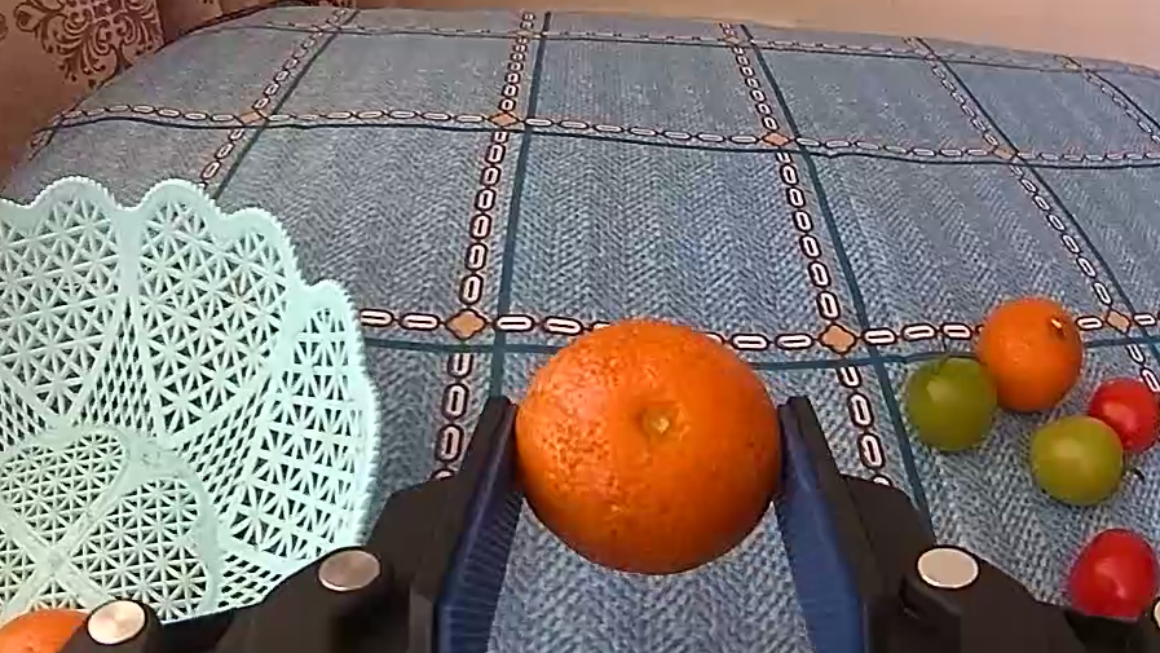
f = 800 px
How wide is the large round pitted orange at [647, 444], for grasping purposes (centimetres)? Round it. around 4 centimetres
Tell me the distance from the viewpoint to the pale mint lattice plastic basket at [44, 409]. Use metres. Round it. around 0.20 metres
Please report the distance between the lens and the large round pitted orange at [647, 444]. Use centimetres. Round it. around 10 centimetres
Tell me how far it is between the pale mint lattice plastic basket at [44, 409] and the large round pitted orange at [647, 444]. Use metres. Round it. around 0.22 metres
